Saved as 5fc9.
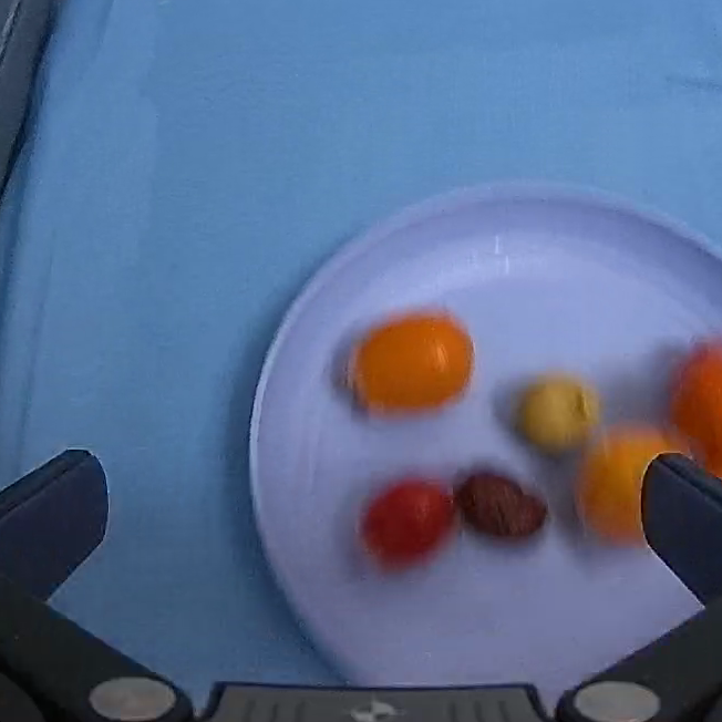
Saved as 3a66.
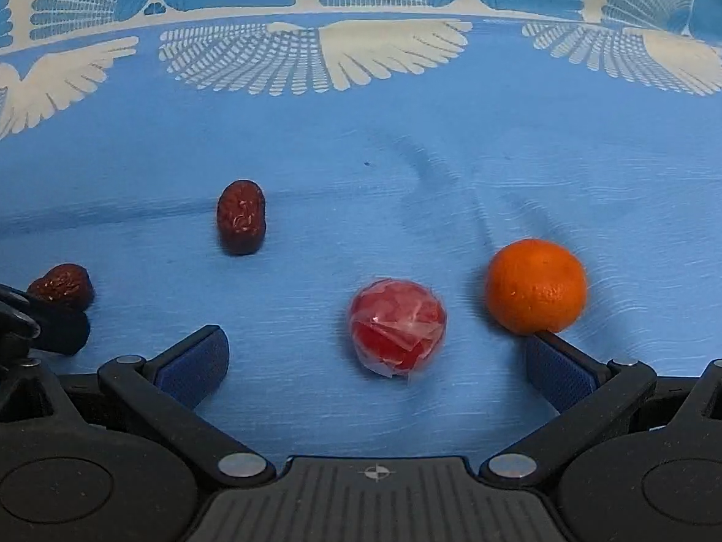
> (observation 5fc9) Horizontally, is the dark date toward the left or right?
right
